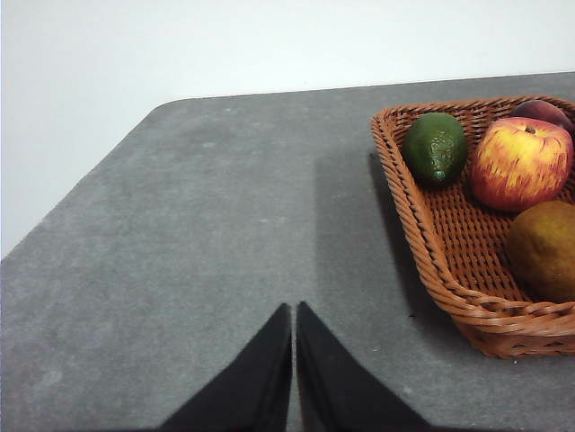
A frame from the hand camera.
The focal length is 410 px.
Of point [79, 62] and point [449, 107], the one farther from the camera is point [79, 62].
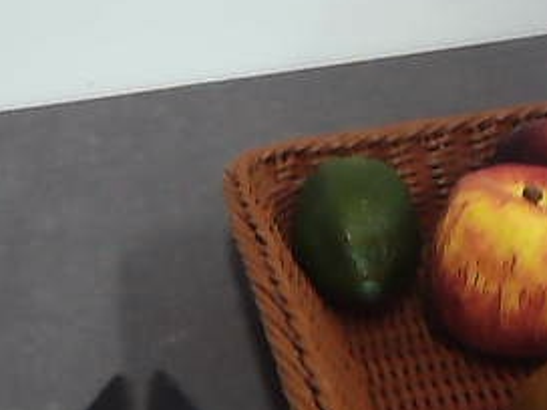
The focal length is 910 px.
Of point [3, 396] and point [175, 107], the one farther from the camera is point [175, 107].
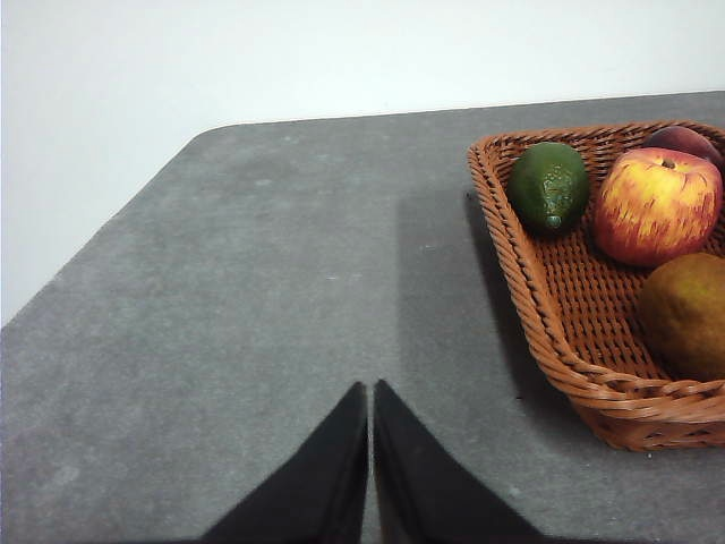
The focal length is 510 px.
Of point [463, 232] and point [254, 79], the one farther from the camera is point [254, 79].
